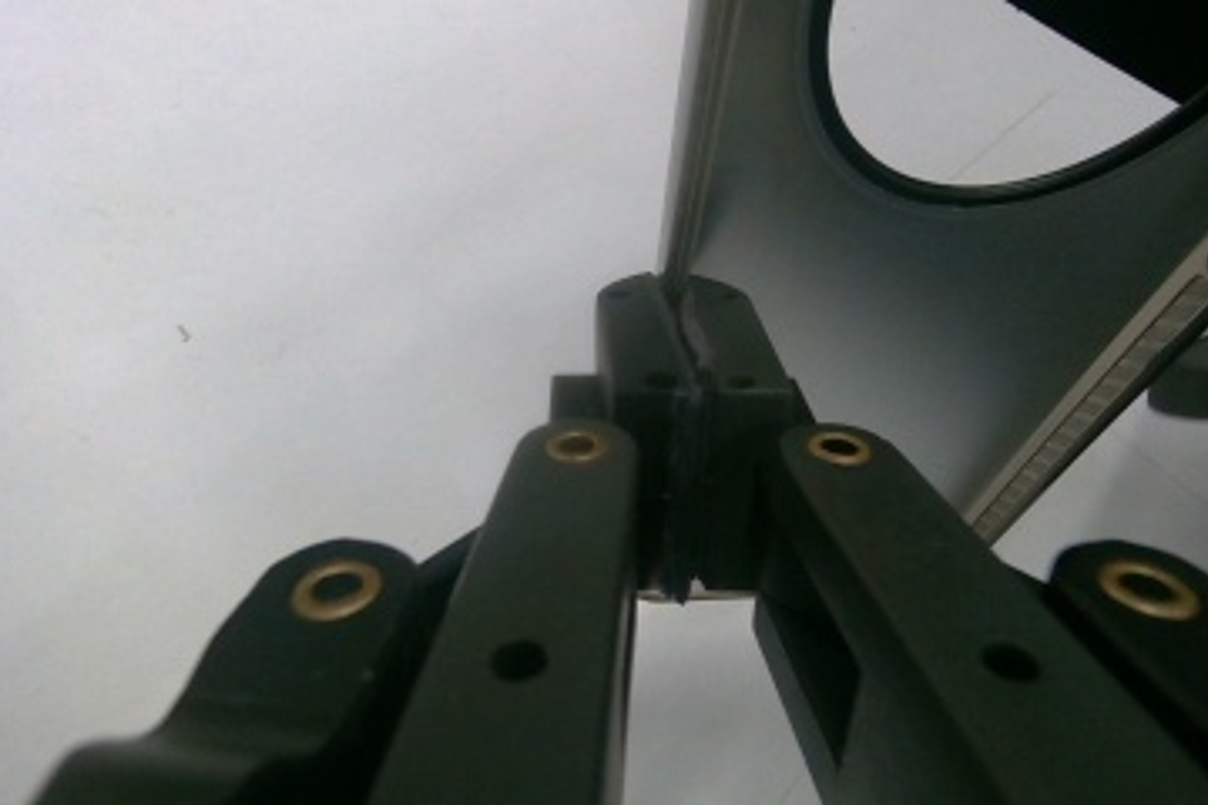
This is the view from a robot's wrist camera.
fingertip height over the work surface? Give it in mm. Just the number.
112

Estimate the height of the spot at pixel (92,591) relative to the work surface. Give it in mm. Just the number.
0

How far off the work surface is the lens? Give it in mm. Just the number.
200

